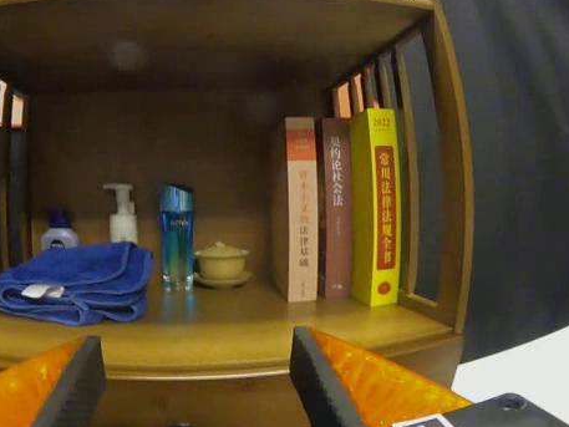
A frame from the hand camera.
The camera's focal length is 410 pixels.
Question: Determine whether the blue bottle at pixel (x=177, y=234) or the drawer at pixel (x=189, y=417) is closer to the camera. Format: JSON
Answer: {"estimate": "drawer"}

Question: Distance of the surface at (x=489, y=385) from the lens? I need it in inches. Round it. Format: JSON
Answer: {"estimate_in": 20}

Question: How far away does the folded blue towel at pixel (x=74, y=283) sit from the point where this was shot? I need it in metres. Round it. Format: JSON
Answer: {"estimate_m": 0.43}

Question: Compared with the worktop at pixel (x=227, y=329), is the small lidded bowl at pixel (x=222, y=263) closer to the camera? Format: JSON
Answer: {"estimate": false}

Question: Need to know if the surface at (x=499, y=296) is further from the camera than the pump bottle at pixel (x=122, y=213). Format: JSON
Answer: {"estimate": true}

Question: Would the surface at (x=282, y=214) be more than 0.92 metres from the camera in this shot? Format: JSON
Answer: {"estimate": false}

